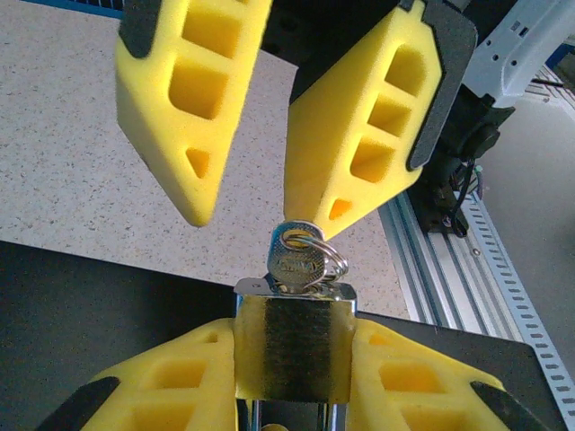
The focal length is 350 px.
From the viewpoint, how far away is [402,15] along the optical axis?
8.1 cm

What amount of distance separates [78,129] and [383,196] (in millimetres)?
418

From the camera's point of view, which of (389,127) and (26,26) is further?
(26,26)

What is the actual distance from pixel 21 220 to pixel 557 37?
0.531m

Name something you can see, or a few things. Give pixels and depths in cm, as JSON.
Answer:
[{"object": "small silvery padlock", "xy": [292, 345], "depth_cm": 7.9}, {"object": "key", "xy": [301, 260], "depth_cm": 8.3}, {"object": "aluminium rail", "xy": [458, 279], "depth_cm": 41.2}]

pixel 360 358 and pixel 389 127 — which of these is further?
pixel 389 127

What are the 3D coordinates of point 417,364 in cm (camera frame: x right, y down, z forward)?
(2.6, 3.0, 6.9)

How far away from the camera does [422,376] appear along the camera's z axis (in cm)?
6.9

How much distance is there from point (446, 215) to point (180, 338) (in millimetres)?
444

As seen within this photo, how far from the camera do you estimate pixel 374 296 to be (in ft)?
1.216

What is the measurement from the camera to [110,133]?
1.341ft

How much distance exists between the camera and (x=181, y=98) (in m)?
0.074

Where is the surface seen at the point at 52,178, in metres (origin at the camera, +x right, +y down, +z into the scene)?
(-0.241, -0.038, 0.356)

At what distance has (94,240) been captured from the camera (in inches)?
12.98

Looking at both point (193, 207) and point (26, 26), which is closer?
point (193, 207)

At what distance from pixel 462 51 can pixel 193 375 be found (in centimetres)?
10.0

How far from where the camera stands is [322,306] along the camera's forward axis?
0.079m

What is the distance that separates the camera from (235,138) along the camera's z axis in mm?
455
